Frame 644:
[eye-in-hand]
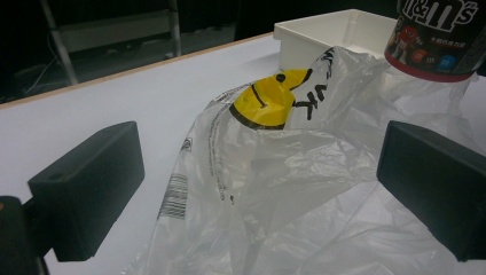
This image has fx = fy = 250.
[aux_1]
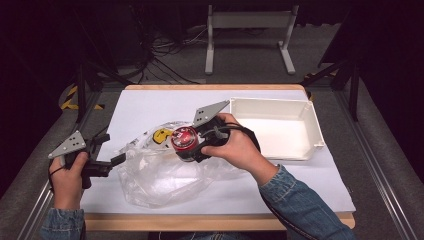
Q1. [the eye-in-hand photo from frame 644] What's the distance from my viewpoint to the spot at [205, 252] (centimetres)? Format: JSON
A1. {"result_cm": 18.4}

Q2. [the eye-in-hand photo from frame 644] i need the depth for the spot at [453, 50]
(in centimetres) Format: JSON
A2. {"result_cm": 17.6}

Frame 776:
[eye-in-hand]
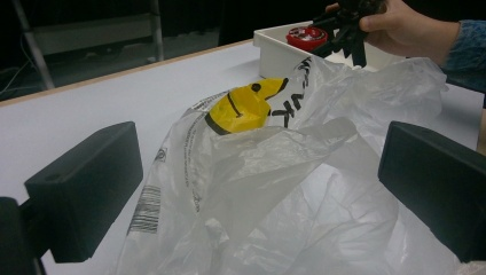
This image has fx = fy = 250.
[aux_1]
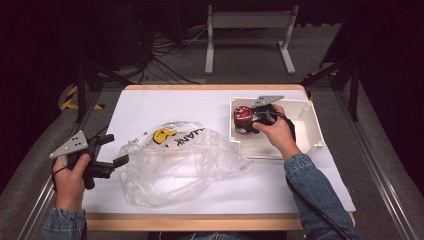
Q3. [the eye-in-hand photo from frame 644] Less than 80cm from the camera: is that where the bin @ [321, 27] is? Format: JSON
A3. {"result": true}

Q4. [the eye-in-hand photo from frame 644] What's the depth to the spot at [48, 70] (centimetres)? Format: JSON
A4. {"result_cm": 156.9}

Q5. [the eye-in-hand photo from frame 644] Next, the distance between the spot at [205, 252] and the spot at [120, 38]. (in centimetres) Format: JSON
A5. {"result_cm": 178.9}

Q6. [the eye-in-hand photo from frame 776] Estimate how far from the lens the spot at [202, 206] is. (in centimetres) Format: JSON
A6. {"result_cm": 21.3}

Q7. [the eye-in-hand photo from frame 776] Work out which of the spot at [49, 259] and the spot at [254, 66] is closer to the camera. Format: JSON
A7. {"result": "spot at [49, 259]"}

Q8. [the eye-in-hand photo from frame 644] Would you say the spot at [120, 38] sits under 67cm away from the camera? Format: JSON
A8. {"result": false}

